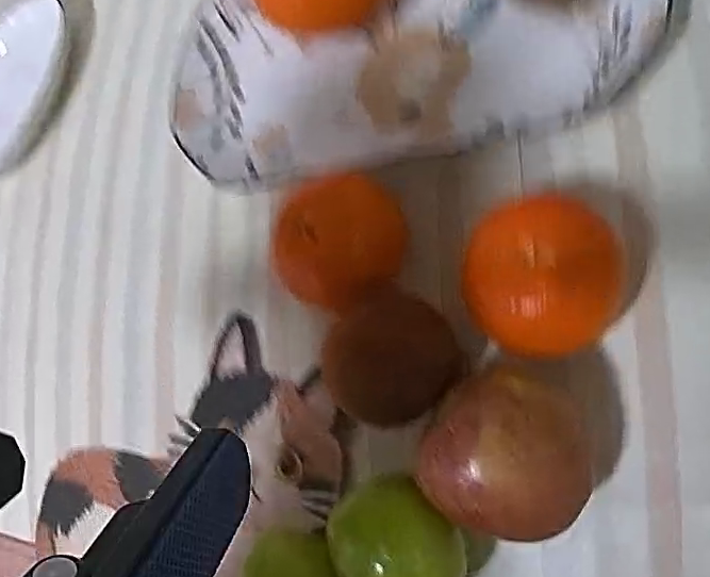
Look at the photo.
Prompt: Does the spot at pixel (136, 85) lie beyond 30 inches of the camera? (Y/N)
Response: N.

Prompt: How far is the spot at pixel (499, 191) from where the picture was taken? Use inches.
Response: Roughly 11.4 inches.

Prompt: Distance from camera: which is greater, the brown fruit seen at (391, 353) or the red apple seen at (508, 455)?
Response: The brown fruit.

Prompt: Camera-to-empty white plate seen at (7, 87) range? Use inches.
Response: Roughly 20.5 inches.

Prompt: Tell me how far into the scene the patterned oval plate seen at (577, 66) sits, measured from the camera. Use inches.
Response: Roughly 10.8 inches.

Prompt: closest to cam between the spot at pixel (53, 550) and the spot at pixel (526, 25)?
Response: The spot at pixel (526, 25).

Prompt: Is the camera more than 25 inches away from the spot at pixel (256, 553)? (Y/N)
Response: N.

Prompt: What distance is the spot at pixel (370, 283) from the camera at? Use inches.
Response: Roughly 10.9 inches.

